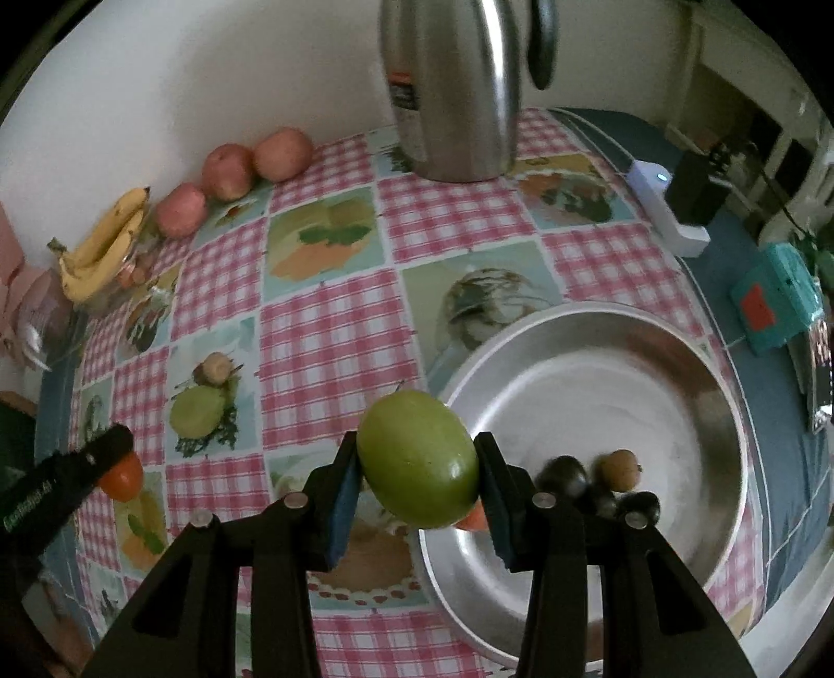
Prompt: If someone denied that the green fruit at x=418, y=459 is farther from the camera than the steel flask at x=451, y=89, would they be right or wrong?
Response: Right

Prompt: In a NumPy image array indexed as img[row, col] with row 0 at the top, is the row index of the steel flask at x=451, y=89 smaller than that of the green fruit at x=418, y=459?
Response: Yes

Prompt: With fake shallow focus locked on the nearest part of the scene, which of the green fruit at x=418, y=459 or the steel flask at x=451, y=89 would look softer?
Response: The steel flask

